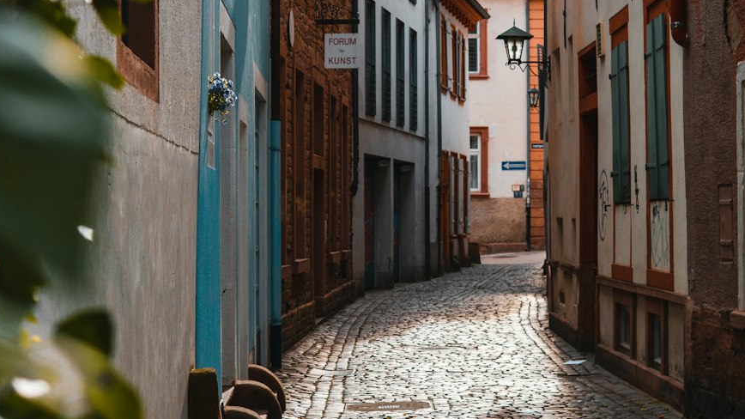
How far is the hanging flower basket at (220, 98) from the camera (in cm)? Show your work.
Edge pixels: (216, 72), (216, 117)
Real span ~ 25.8 cm
Span in the image = 117 - 72 = 45 px
Focal length ~ 1380 px
Depth = focal length * real span / span in the image = 1380 * 25.8 / 45 = 791.2 cm
